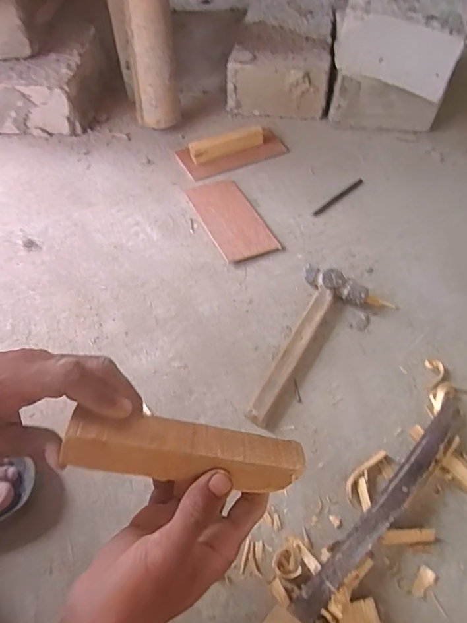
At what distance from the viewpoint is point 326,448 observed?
50.4 centimetres

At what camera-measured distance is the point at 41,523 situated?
458 mm

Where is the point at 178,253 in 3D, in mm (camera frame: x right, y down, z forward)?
(-89, -94, 696)

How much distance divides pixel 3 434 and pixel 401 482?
1.268 ft

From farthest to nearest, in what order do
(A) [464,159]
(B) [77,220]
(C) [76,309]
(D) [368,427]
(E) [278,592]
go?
(A) [464,159] > (B) [77,220] > (C) [76,309] > (D) [368,427] > (E) [278,592]

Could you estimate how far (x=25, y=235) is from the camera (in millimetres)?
714

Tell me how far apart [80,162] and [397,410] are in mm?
714

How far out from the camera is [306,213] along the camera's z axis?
2.457ft

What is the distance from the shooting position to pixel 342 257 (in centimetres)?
68.6

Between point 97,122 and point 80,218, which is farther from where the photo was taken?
point 97,122

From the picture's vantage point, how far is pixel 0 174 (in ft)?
2.654

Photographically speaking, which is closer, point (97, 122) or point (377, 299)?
point (377, 299)

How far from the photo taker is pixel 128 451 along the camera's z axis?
26.7 centimetres

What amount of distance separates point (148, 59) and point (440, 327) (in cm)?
70.2

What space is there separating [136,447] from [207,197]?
57.4 cm

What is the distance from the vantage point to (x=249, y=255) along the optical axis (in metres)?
0.681

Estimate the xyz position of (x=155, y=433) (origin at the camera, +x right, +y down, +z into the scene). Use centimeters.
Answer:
(-5.0, 7.8, 27.6)

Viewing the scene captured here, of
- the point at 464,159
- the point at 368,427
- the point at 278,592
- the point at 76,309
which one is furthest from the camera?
the point at 464,159

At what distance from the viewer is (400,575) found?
426mm

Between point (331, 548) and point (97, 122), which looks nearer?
point (331, 548)

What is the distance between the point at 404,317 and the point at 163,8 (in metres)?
0.688

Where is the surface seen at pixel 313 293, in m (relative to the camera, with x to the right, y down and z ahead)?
(0.117, -0.027, 0.631)

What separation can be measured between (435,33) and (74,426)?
0.819m
